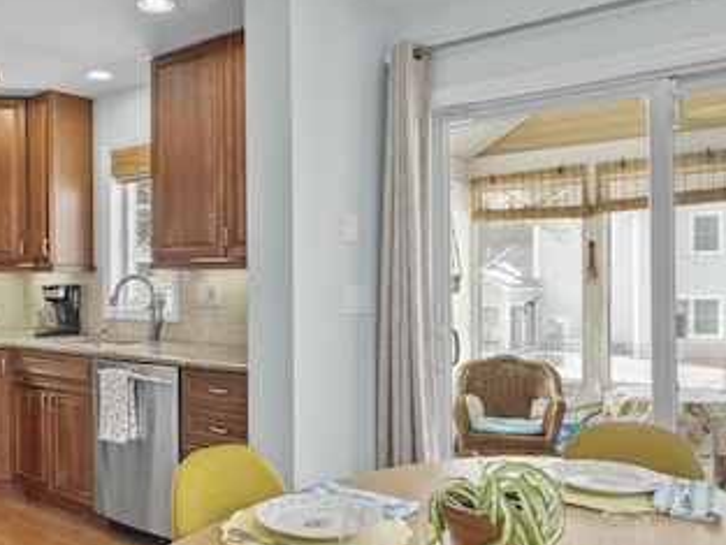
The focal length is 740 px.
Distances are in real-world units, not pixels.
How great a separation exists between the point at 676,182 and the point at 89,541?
10.1 ft

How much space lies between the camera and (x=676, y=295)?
3031 millimetres

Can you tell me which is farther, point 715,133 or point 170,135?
point 170,135

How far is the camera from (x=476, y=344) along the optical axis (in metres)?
3.53

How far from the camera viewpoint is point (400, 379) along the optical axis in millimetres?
3203

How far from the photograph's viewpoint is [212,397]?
3.24 metres

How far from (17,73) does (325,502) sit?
3.62 m

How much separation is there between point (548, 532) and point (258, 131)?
214 cm

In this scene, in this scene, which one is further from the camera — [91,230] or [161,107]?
[91,230]

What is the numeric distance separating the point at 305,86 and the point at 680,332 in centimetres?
171

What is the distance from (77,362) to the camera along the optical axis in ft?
12.4

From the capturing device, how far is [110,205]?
15.4 ft

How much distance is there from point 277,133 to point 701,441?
2007mm

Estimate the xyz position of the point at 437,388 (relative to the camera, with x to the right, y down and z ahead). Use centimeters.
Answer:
(32, 53, 345)

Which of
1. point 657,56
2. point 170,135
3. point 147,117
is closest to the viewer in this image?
point 657,56

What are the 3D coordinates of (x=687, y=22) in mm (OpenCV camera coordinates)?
(1132, -892, 2909)

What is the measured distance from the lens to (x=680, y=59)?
9.54 feet

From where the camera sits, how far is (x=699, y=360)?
301 cm

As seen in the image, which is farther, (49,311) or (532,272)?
(49,311)

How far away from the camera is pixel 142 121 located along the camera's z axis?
4.55 metres

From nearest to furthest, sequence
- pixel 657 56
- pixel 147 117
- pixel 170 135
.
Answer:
pixel 657 56 → pixel 170 135 → pixel 147 117

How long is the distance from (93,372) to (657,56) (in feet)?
9.42

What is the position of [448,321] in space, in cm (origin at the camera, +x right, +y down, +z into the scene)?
(37, 23, 352)
